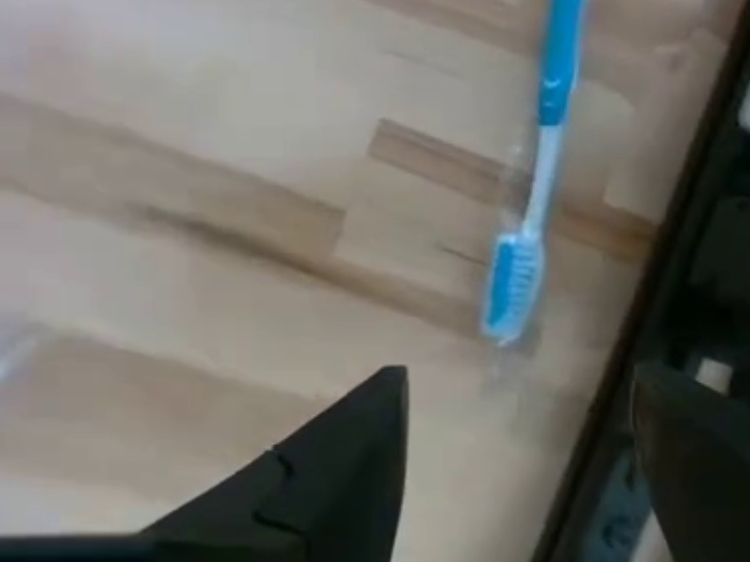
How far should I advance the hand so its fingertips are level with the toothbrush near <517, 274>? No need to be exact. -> 9 centimetres
